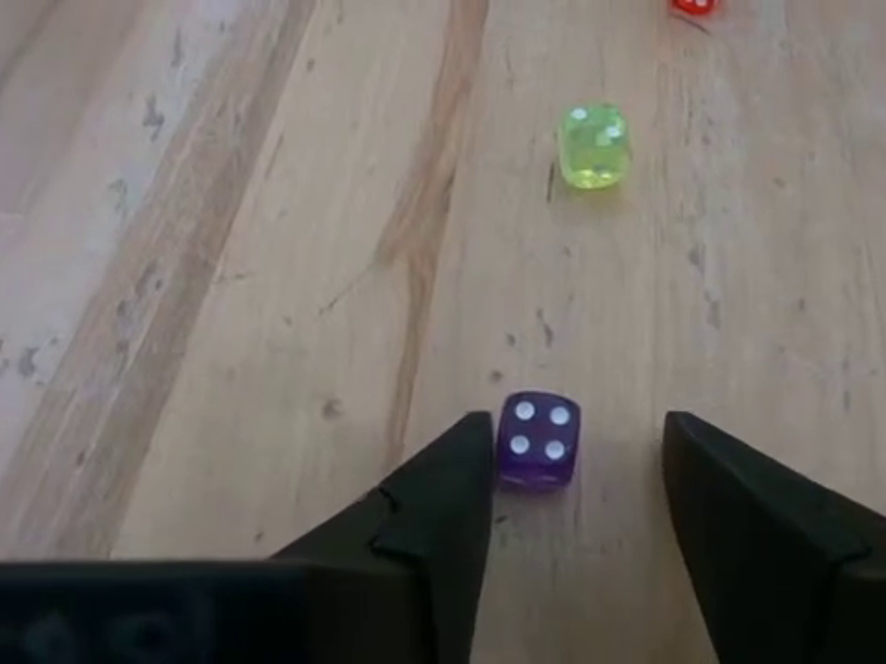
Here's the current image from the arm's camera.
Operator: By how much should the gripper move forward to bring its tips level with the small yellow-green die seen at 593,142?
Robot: 3.8 centimetres.
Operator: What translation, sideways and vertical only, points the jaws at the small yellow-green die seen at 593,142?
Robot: Right 0.6 centimetres / up 4.9 centimetres.
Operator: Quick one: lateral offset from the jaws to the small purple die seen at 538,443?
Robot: Left 0.7 centimetres.
